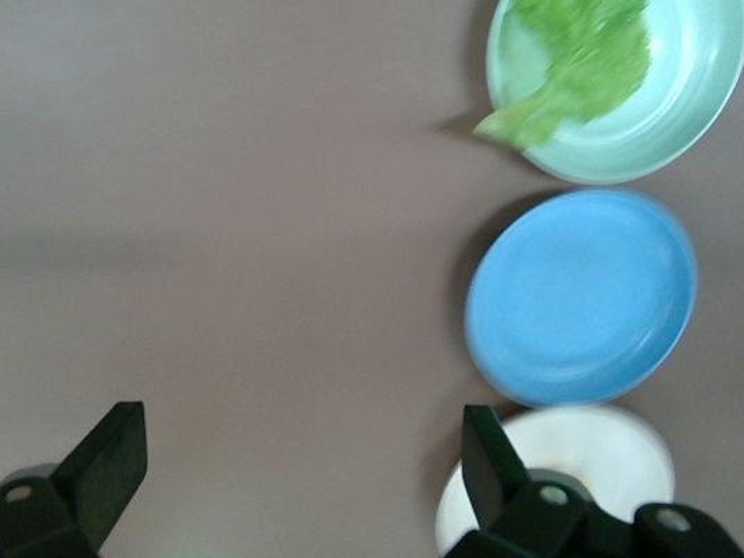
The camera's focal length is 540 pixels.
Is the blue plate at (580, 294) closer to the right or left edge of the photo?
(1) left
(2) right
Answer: 2
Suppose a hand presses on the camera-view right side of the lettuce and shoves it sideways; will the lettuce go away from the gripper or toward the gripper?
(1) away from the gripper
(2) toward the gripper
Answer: 2
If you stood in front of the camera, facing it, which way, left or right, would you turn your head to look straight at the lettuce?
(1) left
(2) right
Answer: 1
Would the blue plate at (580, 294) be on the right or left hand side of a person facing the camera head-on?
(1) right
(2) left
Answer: 2
